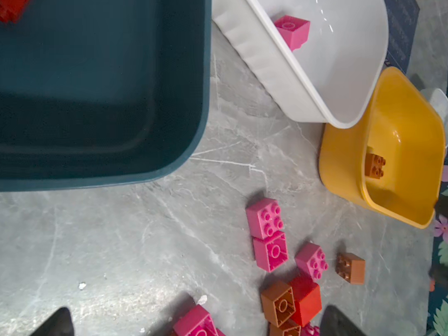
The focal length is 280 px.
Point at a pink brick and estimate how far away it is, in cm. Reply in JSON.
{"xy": [264, 212], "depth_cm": 29.1}
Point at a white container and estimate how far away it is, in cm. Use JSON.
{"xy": [344, 73], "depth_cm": 33.8}
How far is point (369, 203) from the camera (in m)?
0.322
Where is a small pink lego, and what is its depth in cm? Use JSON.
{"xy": [311, 260], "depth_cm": 34.4}
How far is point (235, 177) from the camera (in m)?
0.294
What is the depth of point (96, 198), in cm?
21.7
